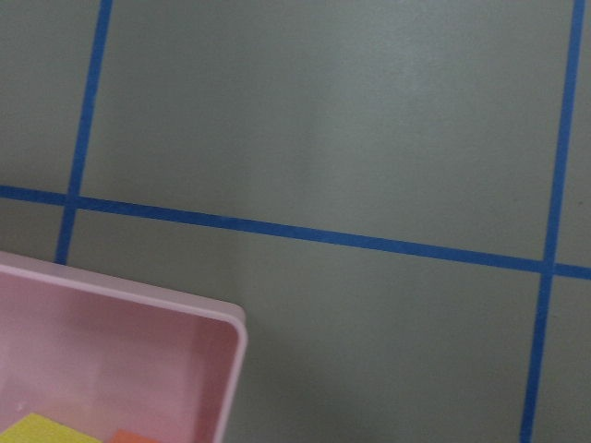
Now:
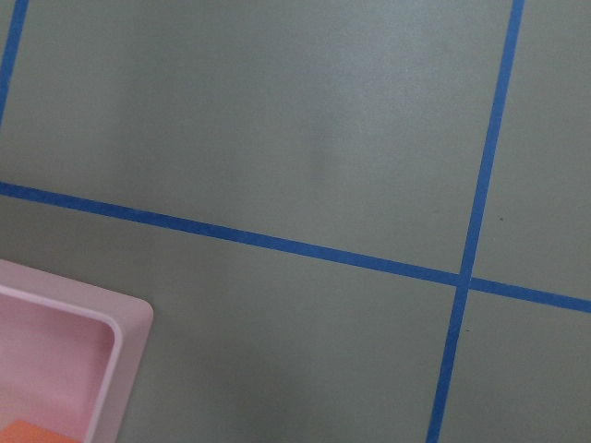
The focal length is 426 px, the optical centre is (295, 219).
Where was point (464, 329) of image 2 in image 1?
[552, 315]
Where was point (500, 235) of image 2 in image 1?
[580, 220]
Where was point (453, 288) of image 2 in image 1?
[538, 275]
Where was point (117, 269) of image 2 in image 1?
[207, 275]
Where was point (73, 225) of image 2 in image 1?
[161, 235]
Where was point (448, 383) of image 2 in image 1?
[539, 370]
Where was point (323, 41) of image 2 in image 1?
[391, 40]
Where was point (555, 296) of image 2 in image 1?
out of view
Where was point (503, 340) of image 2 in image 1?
out of view
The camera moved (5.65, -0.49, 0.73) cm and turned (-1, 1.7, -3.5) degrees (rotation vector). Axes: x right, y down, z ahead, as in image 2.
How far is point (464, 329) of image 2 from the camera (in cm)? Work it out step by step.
Match in image 1: (552, 315)
Lens distortion: small
Corrected for the turn = (552, 315) rotated by (1, -1.7, 3.5) degrees = (528, 320)
Disparity in x = 528 - 464 = 64 px
Pixels from centre = 528 - 295 = 233 px
Depth = (focal length * move right - pixels from centre * move ahead) / disparity = (426 * 5.65 - 233 * 0.73) / 64 = (2406.9 - 170.09) / 64 = 2236.81 / 64 = 35.0 cm
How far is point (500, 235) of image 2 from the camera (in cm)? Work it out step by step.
Match in image 1: (580, 220)
Lens distortion: small
Corrected for the turn = (580, 220) rotated by (1, -1.7, 3.5) degrees = (562, 229)
Disparity in x = 562 - 500 = 62 px
Pixels from centre = 562 - 295 = 267 px
Depth = (focal length * move right - pixels from centre * move ahead) / disparity = (426 * 5.65 - 267 * 0.73) / 62 = (2406.9 - 194.91) / 62 = 2211.99 / 62 = 35.7 cm
